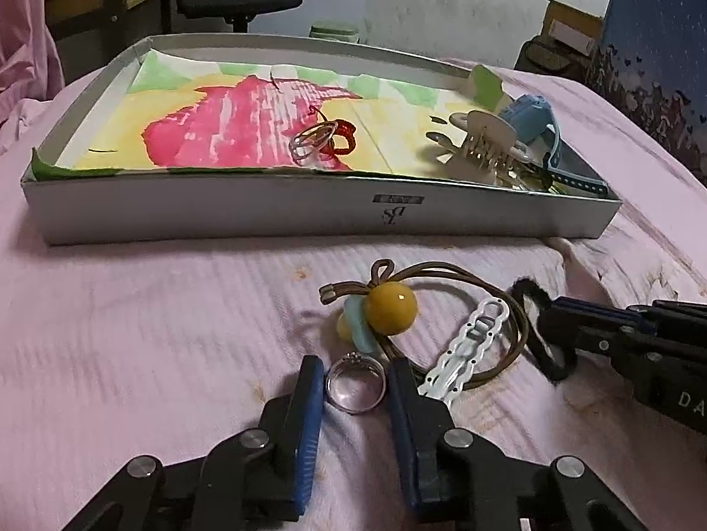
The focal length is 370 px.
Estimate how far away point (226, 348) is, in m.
0.112
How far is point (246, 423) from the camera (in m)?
0.093
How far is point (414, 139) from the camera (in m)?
0.256
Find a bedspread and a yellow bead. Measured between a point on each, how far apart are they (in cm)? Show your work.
Bedspread: pixel (46, 367), depth ≈ 9.0 cm
Yellow bead: pixel (389, 304), depth ≈ 11.7 cm
Difference across the image ≈ 11.6 cm
Depth difference = 11.7 - 9.0 = 2.7 cm
Distance = sqrt(difference across the image^2 + depth difference^2) = sqrt(11.6^2 + 2.7^2) = 11.9 cm
